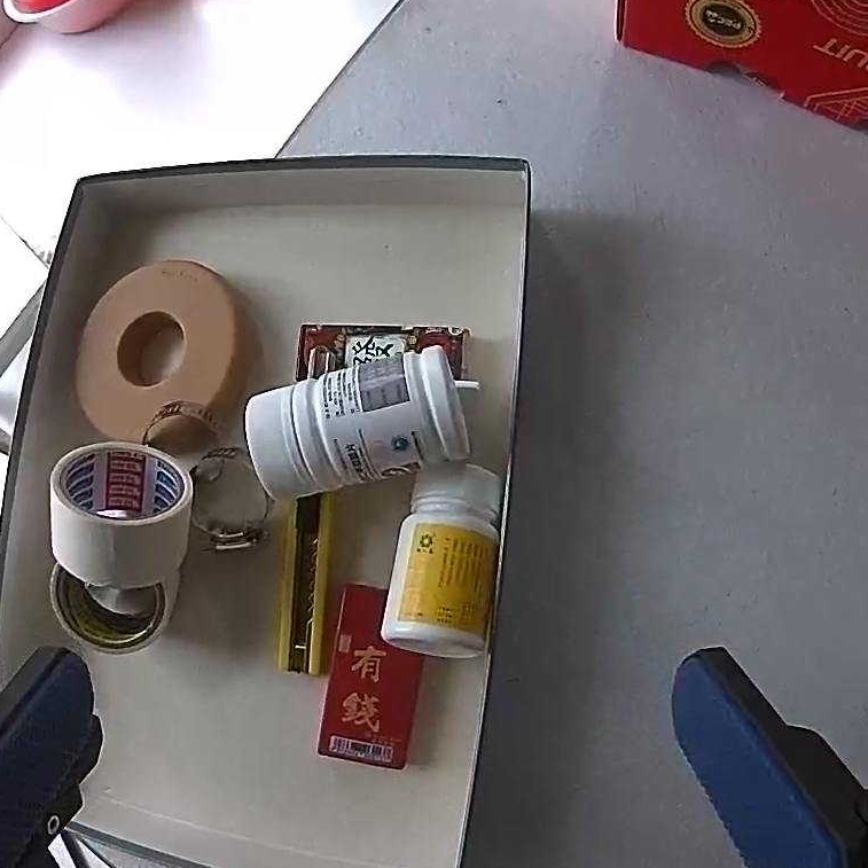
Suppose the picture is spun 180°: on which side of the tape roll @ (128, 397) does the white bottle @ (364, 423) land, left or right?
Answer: left
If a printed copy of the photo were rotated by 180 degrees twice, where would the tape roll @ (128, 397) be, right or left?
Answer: left
